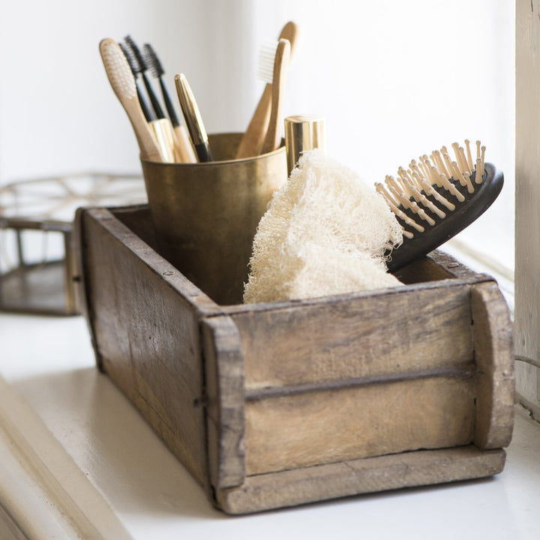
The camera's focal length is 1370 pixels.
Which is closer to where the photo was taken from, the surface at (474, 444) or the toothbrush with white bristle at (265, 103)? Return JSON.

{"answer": "surface at (474, 444)"}

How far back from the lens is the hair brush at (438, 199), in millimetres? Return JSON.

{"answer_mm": 723}

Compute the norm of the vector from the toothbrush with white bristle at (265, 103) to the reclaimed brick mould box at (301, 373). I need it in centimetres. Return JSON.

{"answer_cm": 23.1}

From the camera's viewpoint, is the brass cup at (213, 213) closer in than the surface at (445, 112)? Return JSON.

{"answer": true}

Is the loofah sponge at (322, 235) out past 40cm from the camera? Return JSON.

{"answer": true}

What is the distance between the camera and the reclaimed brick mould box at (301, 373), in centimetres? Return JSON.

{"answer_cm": 67.1}

